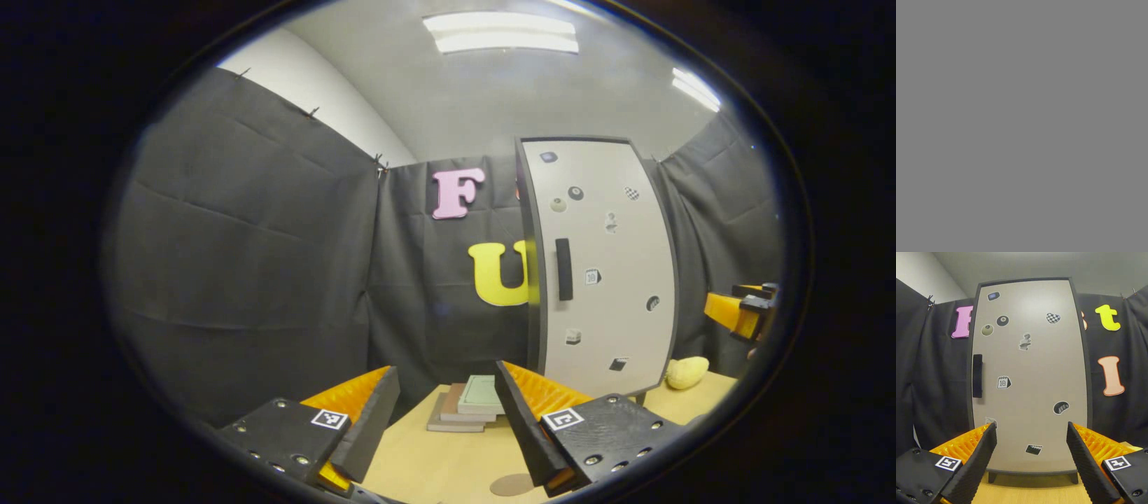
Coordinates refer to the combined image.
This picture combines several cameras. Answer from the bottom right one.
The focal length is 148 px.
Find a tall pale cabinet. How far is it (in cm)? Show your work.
Pixel: (1030, 379)
Endpoints: (971, 378), (1087, 375)
Size in the image = sqrt((1087 - 971)**2 + (378 - 375)**2) = 116 px
Physical size ~ 34.0 cm
Distance = focal length * physical size / size in the image = 148 * 34.0 / 116 = 43.4 cm
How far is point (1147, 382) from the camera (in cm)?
80.0
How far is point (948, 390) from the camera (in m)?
0.892
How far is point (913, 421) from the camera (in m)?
0.775
